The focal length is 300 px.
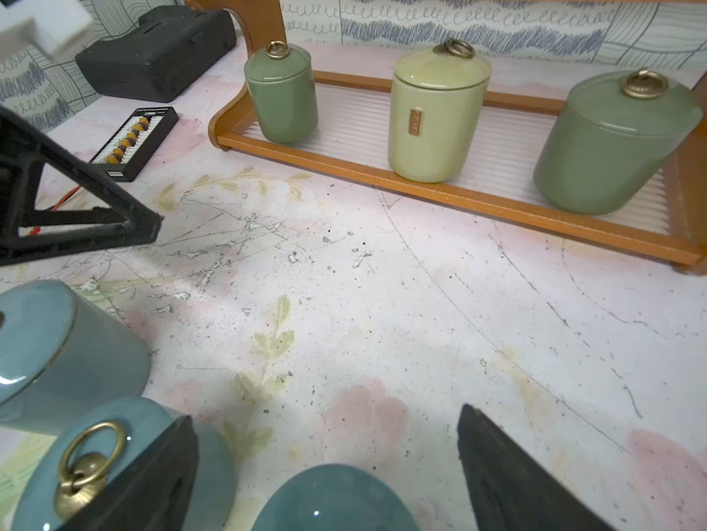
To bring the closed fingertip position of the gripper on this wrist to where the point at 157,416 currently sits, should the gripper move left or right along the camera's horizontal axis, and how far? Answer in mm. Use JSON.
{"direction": "left", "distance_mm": 88}

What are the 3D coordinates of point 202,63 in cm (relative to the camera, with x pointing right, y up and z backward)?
(-27.9, 34.5, -51.3)

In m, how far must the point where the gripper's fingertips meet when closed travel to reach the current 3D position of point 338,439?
0.123

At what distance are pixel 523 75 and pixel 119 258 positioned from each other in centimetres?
56.6

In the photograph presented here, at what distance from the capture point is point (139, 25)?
565mm

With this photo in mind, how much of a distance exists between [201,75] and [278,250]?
44.3cm

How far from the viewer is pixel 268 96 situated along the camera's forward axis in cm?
30.8

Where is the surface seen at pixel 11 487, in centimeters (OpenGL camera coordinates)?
(-24.0, -14.5, -18.8)

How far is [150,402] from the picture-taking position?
0.144 meters

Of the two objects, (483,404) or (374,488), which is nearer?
(374,488)

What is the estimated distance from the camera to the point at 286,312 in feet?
0.837

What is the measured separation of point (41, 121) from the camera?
47.2cm

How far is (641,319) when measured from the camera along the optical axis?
0.790ft

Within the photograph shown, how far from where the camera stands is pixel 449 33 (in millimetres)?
508

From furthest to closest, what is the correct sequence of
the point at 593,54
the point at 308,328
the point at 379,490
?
the point at 593,54 → the point at 308,328 → the point at 379,490

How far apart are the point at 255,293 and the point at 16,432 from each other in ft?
0.670

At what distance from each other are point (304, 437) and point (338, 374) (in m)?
0.046

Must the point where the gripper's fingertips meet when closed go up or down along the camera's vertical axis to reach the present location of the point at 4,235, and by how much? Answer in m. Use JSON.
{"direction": "up", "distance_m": 0.061}

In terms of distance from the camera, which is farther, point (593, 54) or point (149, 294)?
point (593, 54)

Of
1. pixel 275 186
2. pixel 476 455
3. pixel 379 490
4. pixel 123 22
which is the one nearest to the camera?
pixel 476 455

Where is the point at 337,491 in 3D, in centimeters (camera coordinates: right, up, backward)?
(-0.7, -8.6, -12.3)

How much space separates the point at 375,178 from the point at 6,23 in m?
0.264

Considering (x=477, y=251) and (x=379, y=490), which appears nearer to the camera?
(x=379, y=490)

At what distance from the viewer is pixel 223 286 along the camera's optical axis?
0.893ft

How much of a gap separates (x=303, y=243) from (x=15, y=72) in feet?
1.915

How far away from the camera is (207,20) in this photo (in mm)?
504

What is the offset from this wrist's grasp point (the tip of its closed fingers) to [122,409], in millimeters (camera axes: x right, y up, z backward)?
(-105, -18, -41)
